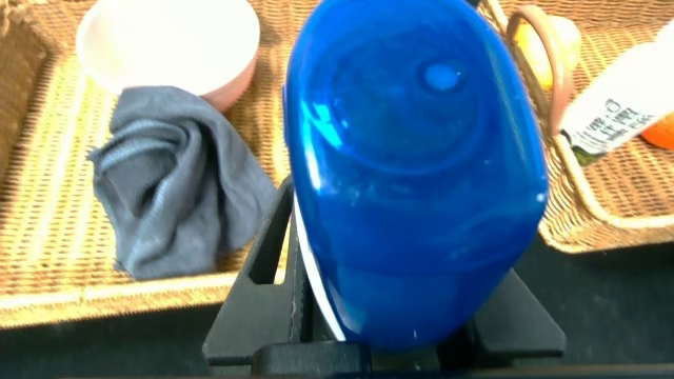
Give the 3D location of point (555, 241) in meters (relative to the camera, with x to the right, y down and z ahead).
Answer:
(0.209, 0.050, 0.313)

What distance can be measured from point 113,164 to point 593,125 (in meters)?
0.371

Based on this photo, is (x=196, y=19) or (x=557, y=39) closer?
(x=557, y=39)

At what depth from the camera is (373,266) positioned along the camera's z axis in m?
0.053

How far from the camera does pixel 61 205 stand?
11.76 inches

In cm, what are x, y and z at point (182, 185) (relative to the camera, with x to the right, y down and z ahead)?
(-10.7, -0.2, 24.6)

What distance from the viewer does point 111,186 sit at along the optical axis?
25.7cm

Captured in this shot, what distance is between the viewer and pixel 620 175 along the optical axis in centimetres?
35.5

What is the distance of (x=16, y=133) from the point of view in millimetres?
322

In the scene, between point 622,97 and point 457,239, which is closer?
point 457,239

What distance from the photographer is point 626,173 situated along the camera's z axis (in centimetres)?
35.7

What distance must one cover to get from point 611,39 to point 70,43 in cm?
66.2

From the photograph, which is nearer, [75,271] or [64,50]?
[75,271]

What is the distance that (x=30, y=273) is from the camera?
27.2cm

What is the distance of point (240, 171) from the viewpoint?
0.941ft

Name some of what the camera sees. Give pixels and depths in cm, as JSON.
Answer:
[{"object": "grey cloth", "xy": [173, 190], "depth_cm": 24.1}]

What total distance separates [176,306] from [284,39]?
0.303 meters

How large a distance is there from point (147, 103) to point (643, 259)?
0.455 m
